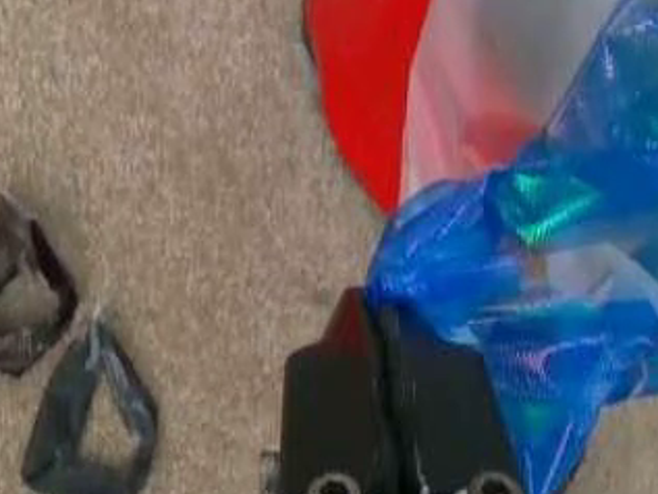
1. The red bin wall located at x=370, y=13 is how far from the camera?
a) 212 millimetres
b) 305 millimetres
b
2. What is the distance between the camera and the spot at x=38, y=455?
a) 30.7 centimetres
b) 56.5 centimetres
a
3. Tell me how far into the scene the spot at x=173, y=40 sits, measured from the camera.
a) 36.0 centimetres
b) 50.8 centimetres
a
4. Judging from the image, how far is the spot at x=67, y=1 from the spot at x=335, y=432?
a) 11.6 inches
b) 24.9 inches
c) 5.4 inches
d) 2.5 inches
a
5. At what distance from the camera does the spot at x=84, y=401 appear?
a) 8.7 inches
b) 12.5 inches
b
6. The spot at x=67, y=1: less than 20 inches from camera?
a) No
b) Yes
b
